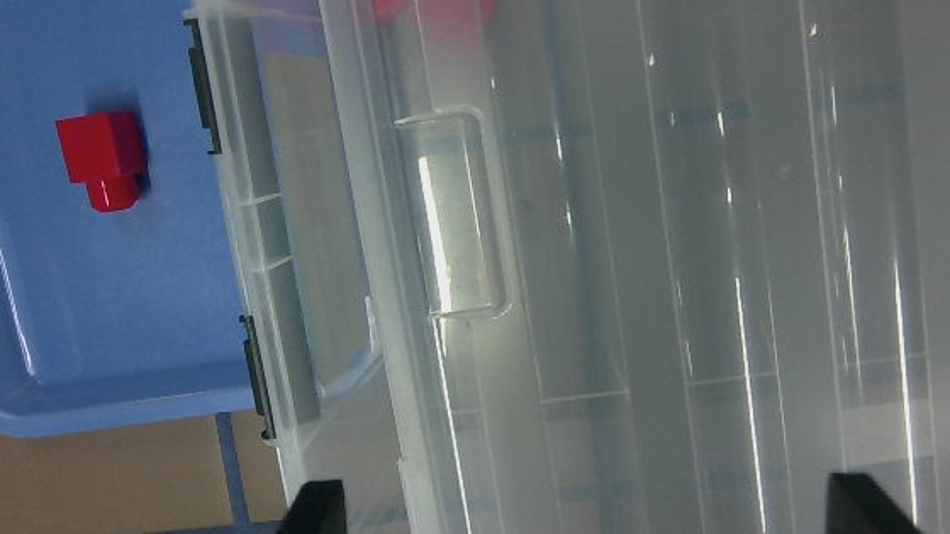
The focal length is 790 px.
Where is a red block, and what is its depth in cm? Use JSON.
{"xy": [100, 153], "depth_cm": 44.4}
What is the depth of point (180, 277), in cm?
47.9
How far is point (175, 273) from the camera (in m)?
0.479
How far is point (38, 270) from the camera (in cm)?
47.9
